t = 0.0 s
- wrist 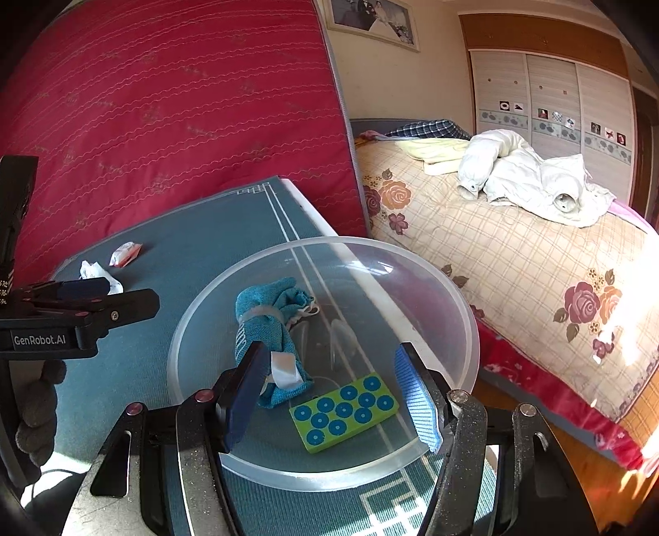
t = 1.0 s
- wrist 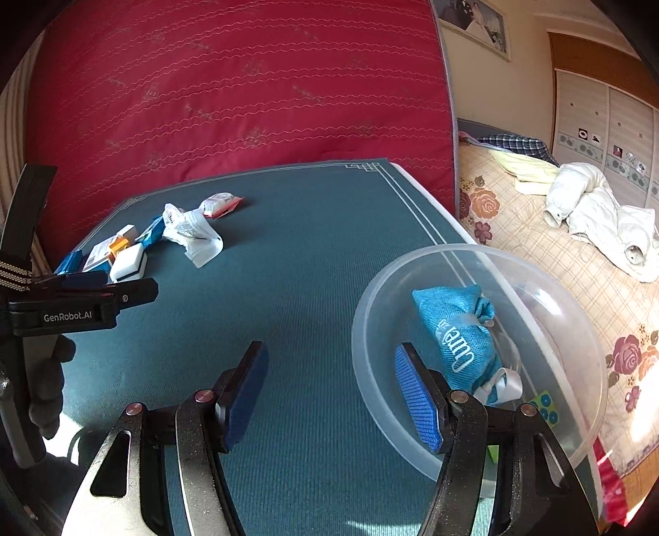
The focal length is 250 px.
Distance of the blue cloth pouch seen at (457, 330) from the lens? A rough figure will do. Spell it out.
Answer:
fifteen centimetres
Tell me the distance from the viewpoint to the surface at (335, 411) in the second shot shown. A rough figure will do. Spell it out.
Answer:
fifteen centimetres
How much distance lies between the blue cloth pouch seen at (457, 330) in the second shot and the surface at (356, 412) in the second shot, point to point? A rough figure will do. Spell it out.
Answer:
nine centimetres
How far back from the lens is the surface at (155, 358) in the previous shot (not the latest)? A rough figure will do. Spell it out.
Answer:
twenty centimetres
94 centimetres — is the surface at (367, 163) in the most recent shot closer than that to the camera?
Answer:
yes
